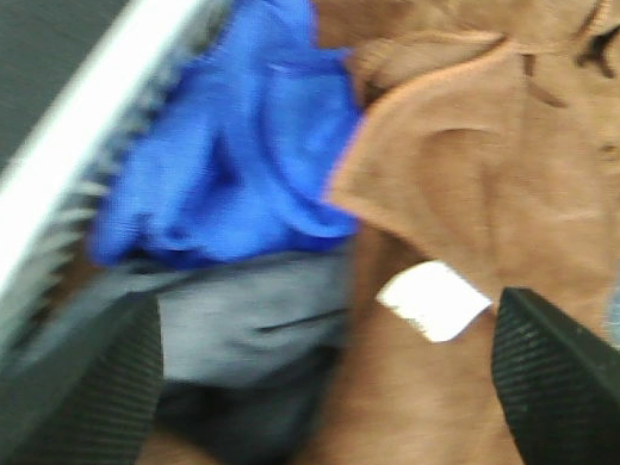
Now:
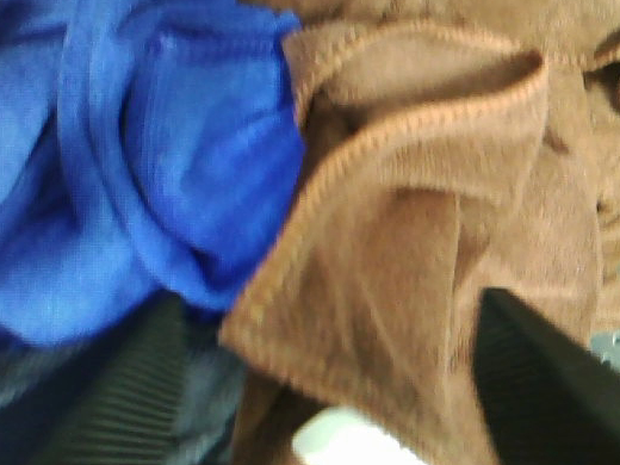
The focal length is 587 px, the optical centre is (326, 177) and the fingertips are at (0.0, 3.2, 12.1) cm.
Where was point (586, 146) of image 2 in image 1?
[585, 103]
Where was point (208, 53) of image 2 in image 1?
[299, 72]
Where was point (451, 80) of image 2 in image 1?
[451, 61]
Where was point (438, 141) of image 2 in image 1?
[447, 95]
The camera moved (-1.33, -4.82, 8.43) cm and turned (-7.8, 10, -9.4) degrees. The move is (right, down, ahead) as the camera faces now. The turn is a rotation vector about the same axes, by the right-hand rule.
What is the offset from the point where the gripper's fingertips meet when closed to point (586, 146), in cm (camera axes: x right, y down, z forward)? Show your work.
Same point in image 1: (585, 103)
Lens distortion: small
With the camera's turn undone = (585, 103) rotated by (7.8, -10, 9.4) degrees = (489, 61)
Shift in x = 489 - 586 = -97 px
Pixels from centre = 489 - 326 = 163 px
Depth = (focal length * move right - pixels from centre * move ahead) / shift = (587 * (-1.33) - 163 * 8.43) / (-97) = (-780.71 - 1374.09) / (-97) = -2154.8 / (-97) = 22.2 cm
Right of the camera = (x - centre x) * depth / focal length = (586 - 326) * 22.2 / 587 = 9.8 cm
Down from the camera = (y - centre y) * depth / focal length = (146 - 177) * 22.2 / 587 = -1.2 cm
From the fingertips = (right, down, depth) - fingertips = (9.8, -1.2, 22.2) - (0.0, 3.2, 12.1) = (9.8, -4.4, 10.1) cm
Between the fingers? no
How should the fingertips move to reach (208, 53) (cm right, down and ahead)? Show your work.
Same point in image 1: (299, 72)
Lens distortion: small
With the camera's turn undone = (299, 72) rotated by (7.8, -10, 9.4) degrees = (217, -28)
Shift in y = -28 - 53 = -81 px
Pixels from centre = -28 - 177 = -205 px
Depth = (focal length * move down - pixels from centre * move ahead) / shift = (587 * (-4.82) - (-205) * 8.43) / (-81) = (-2829.34 - (-1728.15)) / (-81) = -1101.19 / (-81) = 13.6 cm
Right of the camera = (x - centre x) * depth / focal length = (208 - 326) * 13.6 / 587 = -2.7 cm
Down from the camera = (y - centre y) * depth / focal length = (53 - 177) * 13.6 / 587 = -2.9 cm
From the fingertips = (right, down, depth) - fingertips = (-2.7, -2.9, 13.6) - (0.0, 3.2, 12.1) = (-2.7, -6.1, 1.5) cm
Between the fingers? no
